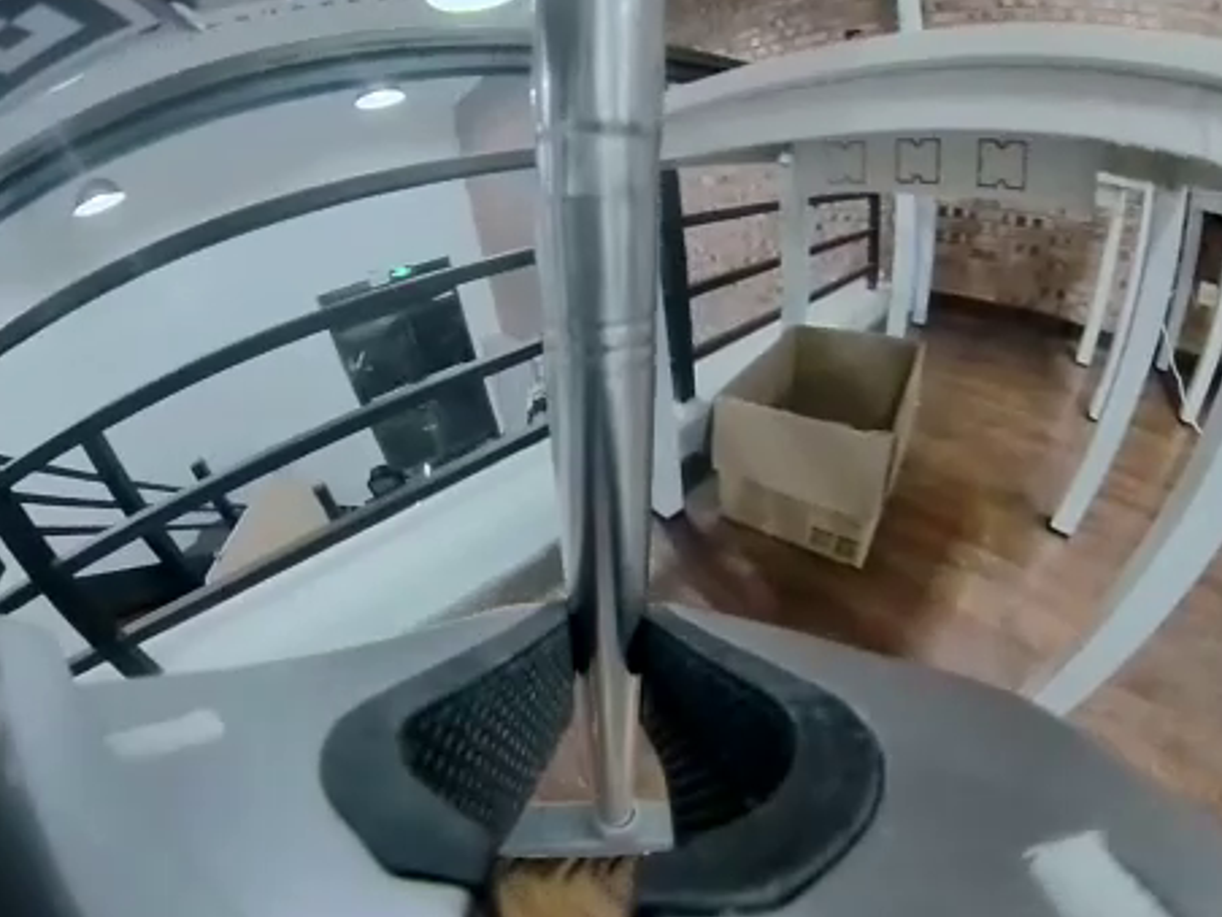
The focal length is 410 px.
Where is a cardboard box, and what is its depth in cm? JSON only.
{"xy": [812, 426], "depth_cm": 55.0}
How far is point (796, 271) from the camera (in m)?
0.877
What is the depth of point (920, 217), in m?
1.224
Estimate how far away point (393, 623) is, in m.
0.651
